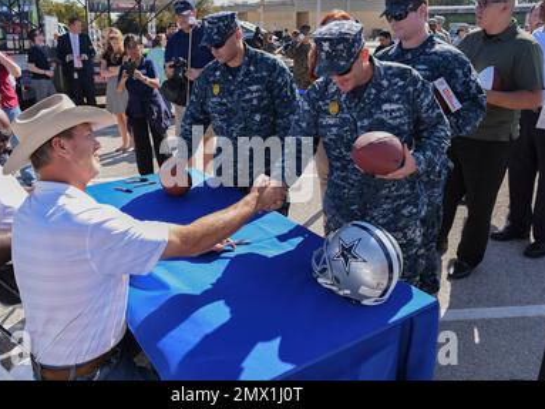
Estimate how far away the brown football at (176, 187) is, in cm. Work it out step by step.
Edge pixels: (188, 173), (175, 196)
Real size ≈ 16.5 cm
Apparent size = √((188 − 175)² + (196 − 173)²) = 26 px
Focal length ≈ 470 px
Distance from the camera = focal length × real size ÷ apparent size = 470 × 16.5 ÷ 26 = 298.3 cm
